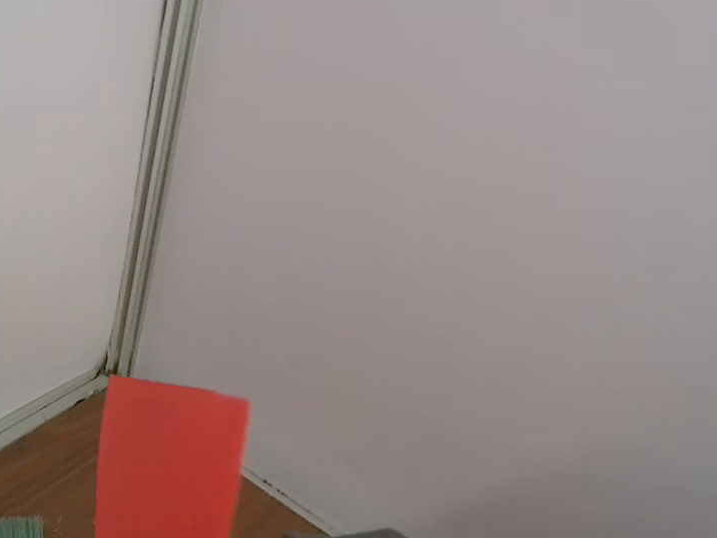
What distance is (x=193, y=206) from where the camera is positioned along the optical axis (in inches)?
31.63

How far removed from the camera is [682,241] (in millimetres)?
638

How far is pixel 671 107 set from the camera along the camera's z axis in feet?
2.03

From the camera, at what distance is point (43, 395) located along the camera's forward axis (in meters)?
0.79

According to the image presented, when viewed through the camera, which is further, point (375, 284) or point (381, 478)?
point (381, 478)

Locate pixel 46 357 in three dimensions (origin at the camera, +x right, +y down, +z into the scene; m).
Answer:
(-0.385, 0.103, 0.768)

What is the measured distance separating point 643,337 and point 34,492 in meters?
0.62

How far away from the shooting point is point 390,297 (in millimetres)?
740

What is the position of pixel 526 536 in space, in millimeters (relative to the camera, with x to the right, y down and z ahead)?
(165, 263, 749)

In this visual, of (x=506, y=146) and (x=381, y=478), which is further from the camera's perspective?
(x=381, y=478)

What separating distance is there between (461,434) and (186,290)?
0.36m

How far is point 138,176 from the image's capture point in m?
0.80

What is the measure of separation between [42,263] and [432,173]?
42.4cm

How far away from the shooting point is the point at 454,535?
781mm

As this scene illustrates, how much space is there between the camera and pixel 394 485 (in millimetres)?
792

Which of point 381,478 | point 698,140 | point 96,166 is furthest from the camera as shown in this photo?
point 381,478

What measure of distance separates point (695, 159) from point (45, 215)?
23.41 inches

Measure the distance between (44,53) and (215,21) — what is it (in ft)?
0.66

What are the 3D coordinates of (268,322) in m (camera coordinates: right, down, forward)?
(-0.112, 0.062, 0.803)

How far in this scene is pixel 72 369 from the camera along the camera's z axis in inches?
32.52

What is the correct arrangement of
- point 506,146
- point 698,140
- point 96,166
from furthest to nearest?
point 96,166 → point 506,146 → point 698,140

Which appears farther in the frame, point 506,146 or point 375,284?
point 375,284

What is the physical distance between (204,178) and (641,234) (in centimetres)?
44.2
